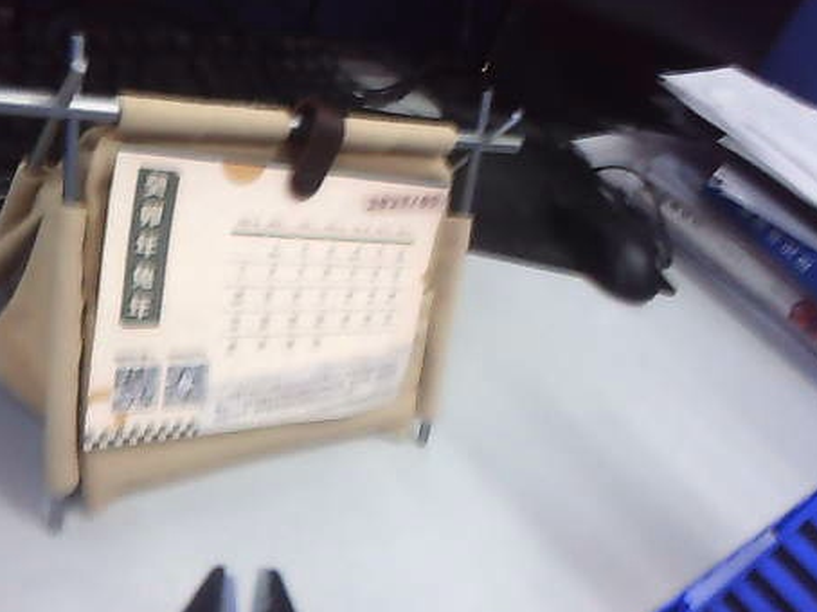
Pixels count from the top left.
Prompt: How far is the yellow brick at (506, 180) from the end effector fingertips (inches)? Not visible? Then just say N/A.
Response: N/A

